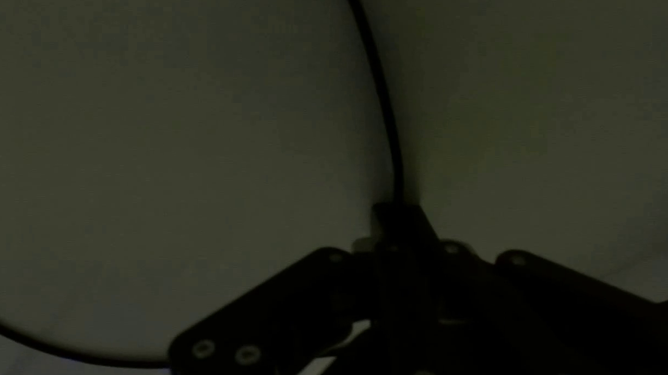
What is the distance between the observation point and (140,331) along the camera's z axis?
0.20 meters

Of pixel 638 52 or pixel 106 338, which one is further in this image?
pixel 106 338

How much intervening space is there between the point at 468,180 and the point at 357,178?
4.6 cm

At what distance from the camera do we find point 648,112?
0.505ft

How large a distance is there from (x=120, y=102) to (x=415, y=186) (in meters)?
0.12

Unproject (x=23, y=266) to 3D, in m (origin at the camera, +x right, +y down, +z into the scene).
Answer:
(-0.144, 0.037, 0.185)

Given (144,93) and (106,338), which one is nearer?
(144,93)

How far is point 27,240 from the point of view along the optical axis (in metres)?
0.18

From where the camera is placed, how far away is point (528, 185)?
168 mm

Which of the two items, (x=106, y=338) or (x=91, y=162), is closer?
(x=91, y=162)

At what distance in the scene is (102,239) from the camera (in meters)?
0.18

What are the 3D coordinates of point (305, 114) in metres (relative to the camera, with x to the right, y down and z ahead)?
(-0.011, -0.028, 0.153)

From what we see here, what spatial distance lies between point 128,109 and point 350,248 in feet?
0.35

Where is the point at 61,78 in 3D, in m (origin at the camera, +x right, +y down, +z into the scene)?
(-0.100, -0.040, 0.146)

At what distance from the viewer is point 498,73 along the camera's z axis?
147 millimetres

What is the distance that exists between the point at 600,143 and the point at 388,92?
0.09 metres

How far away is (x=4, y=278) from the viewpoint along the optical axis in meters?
0.19

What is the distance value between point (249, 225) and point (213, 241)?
0.74 inches

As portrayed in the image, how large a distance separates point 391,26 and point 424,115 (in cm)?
3.5

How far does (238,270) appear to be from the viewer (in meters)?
0.19

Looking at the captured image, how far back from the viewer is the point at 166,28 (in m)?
0.14
